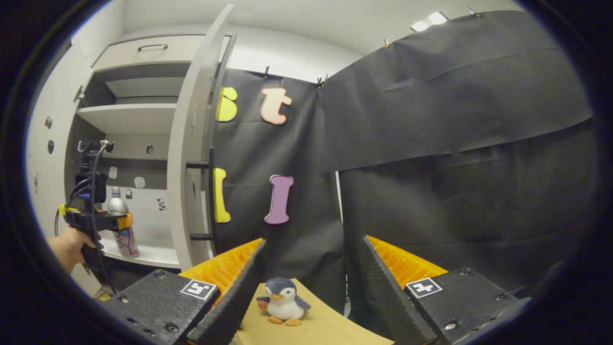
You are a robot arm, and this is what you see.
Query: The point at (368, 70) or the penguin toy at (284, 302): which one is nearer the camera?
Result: The penguin toy at (284, 302) is the nearer one.
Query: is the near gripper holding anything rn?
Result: nothing, its jaws are open
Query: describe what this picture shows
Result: A gripper with orange-lined fingers faces a small penguin toy on a tan surface, with an open cabinet on the left, a hand holding another device there, and big letter shapes on a black sheet behind.
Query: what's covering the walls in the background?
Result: black sheets held up by clips
